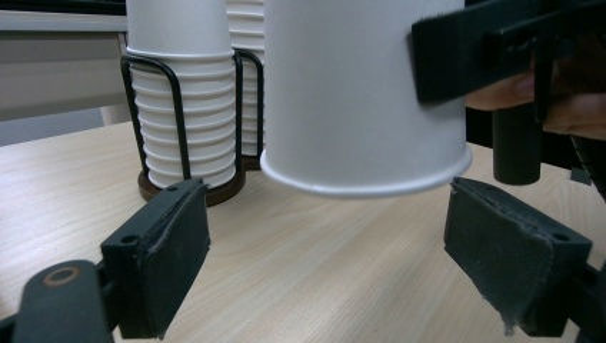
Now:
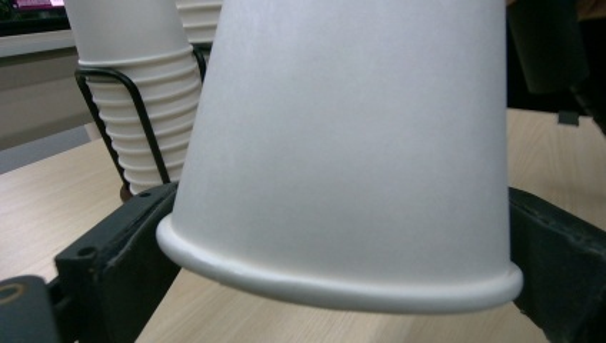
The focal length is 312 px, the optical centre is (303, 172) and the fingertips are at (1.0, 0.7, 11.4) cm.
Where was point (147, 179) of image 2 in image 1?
[169, 169]
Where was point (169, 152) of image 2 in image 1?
[195, 146]
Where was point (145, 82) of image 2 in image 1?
[185, 77]
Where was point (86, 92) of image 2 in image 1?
[127, 77]
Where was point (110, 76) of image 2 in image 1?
[155, 66]
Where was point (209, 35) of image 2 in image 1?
[250, 42]
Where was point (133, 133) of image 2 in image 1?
[165, 123]
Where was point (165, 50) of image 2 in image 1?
[208, 51]
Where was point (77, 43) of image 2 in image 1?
[130, 31]
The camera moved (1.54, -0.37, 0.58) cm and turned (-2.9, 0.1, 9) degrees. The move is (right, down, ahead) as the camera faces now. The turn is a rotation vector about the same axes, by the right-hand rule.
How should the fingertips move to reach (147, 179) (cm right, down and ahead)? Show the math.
Same point in image 1: (169, 169)
Lens distortion: small
Corrected for the turn = (169, 169) rotated by (2.9, -0.1, -9) degrees = (168, 174)
Parallax in x = 168 − 147 = 21 px
Pixels from centre = 168 − 303 = -135 px
Depth = (focal length × move right − pixels from centre × move ahead) ÷ parallax = (312 × 1.54 − (-135) × 0.58) ÷ 21 = (480.48 − (-78.3)) ÷ 21 = 558.78 ÷ 21 = 26.6 cm
Right of the camera = (x − centre x) × depth ÷ focal length = (147 − 303) × 26.6 ÷ 312 = -13.3 cm
Down from the camera = (y − centre y) × depth ÷ focal length = (179 − 172) × 26.6 ÷ 312 = 0.6 cm
From the fingertips = (right, down, depth) − fingertips = (-13.3, 0.6, 26.6) − (1.0, 0.7, 11.4) = (-14.3, -0.1, 15.2) cm
If I closed now, would that point be between the fingertips? no
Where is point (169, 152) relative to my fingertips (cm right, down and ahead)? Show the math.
Same point in image 1: (195, 146)
Lens distortion: small
Corrected for the turn = (195, 146) rotated by (2.9, -0.1, -9) degrees = (190, 147)
Parallax in x = 190 − 169 = 21 px
Pixels from centre = 190 − 303 = -113 px
Depth = (focal length × move right − pixels from centre × move ahead) ÷ parallax = (312 × 1.54 − (-113) × 0.58) ÷ 21 = (480.48 − (-65.54)) ÷ 21 = 546.02 ÷ 21 = 26.0 cm
Right of the camera = (x − centre x) × depth ÷ focal length = (169 − 303) × 26.0 ÷ 312 = -11.2 cm
Down from the camera = (y − centre y) × depth ÷ focal length = (152 − 172) × 26.0 ÷ 312 = -1.7 cm
From the fingertips = (right, down, depth) − fingertips = (-11.2, -1.7, 26.0) − (1.0, 0.7, 11.4) = (-12.2, -2.4, 14.6) cm
If I closed now, would that point be between the fingertips? no
